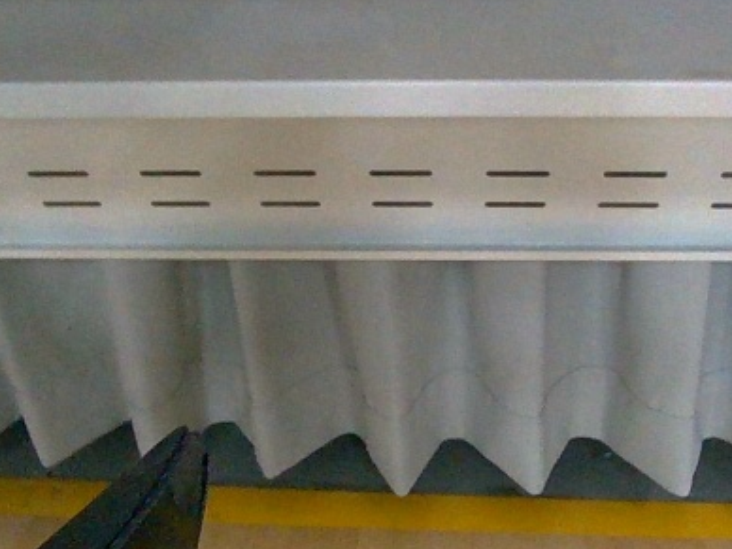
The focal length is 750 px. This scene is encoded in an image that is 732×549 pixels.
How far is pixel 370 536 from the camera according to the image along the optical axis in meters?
0.773

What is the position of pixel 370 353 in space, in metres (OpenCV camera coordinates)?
(0.005, 0.076, 0.721)

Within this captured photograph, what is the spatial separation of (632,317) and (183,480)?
25.99 inches

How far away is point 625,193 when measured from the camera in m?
0.625

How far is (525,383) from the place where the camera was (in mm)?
696

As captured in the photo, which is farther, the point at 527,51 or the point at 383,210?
the point at 383,210

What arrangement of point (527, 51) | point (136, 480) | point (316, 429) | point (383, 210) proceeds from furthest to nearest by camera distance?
point (316, 429) → point (383, 210) → point (527, 51) → point (136, 480)

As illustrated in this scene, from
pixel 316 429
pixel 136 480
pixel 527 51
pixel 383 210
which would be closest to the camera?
pixel 136 480

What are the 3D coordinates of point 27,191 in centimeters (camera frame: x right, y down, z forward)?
(-29.5, -7.3, 67.4)

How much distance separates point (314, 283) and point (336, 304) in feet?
0.101

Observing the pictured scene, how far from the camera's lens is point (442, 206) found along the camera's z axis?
0.656m

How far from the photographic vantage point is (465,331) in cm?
73.5

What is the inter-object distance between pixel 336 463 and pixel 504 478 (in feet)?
0.594

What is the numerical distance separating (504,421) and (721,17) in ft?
1.312

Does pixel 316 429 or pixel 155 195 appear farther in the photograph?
pixel 316 429

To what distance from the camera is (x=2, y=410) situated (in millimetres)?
815

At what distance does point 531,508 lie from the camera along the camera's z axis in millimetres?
786

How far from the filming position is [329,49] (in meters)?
0.457

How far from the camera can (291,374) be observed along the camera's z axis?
745mm

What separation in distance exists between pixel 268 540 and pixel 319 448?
105 millimetres

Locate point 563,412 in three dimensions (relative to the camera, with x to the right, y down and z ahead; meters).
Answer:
(0.189, 0.132, 0.711)

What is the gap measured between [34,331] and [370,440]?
0.347 metres
